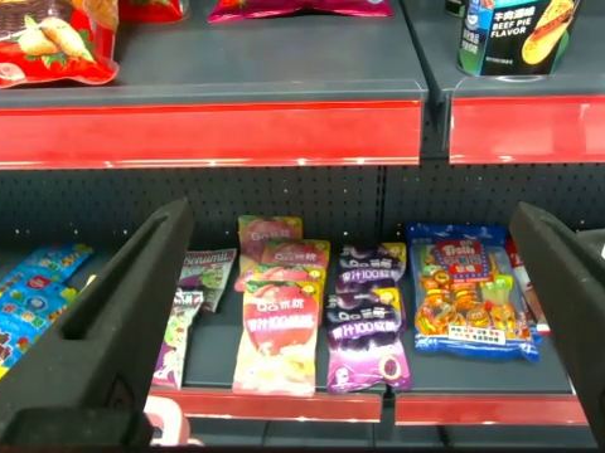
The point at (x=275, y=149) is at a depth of 26.5 centimetres.
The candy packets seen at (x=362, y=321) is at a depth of 58.8 centimetres.
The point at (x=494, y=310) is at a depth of 56.0 centimetres.
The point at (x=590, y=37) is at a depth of 29.1 centimetres.
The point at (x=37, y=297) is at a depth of 66.8 centimetres.
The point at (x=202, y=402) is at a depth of 55.3 centimetres.
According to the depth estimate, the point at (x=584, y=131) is 23.5 centimetres from the camera.
